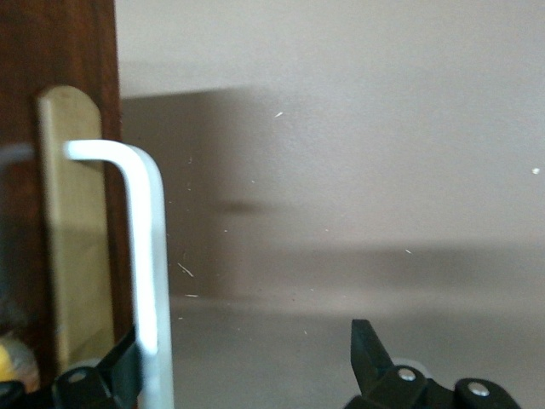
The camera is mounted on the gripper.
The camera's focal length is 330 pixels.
Q: What lateral offset do the fingertips have to make up to be aligned with the white handle at (139, 169)?
A: 4 cm left B: 4 cm right
A: A
Q: In this picture, how far from the camera is the white handle at (139, 169)?
A: 12 cm B: 21 cm C: 36 cm D: 7 cm
A: A
